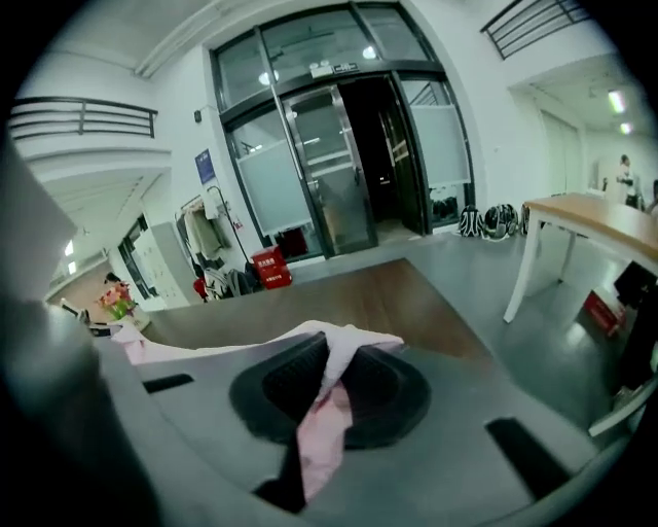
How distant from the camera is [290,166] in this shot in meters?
1.958

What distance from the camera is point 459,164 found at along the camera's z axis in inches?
69.55

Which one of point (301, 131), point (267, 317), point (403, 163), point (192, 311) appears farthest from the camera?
point (403, 163)

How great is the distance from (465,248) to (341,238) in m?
1.683

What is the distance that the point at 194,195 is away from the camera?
1.800 meters

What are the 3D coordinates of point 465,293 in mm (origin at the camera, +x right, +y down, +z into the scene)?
(1109, 297, 1038)

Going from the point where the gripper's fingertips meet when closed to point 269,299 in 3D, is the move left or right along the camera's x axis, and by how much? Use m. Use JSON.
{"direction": "left", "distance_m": 0.123}

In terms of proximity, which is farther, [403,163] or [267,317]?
[403,163]

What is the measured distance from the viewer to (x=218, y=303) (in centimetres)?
35.1

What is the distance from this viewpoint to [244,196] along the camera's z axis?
6.823ft

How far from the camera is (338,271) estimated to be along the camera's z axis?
78.97 inches

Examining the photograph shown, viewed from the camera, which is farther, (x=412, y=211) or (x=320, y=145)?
(x=412, y=211)

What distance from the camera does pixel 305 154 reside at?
6.113 ft

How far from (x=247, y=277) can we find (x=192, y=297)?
155.0 cm

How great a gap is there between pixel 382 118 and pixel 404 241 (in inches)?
79.86

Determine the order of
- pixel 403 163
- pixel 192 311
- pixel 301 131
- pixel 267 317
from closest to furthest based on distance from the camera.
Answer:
pixel 267 317 → pixel 192 311 → pixel 301 131 → pixel 403 163

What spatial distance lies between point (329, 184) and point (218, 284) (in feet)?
6.871

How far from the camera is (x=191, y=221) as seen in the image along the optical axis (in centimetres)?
149.9

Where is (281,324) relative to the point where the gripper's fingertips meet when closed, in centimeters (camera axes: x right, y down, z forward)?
(-7.2, 5.2, 12.0)

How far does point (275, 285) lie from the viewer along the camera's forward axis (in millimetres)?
1965

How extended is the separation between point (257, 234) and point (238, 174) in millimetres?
971

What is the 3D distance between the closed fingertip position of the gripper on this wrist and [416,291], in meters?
0.169

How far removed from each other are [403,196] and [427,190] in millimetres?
526

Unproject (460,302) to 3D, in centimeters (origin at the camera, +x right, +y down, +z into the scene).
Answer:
(101.5, 34.7, 99.6)

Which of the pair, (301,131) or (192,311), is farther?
(301,131)

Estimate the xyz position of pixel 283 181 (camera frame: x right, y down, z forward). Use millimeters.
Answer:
(-693, -1099, 2049)

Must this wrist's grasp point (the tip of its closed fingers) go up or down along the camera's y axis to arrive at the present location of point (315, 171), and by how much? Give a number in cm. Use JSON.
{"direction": "up", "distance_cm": 123.4}
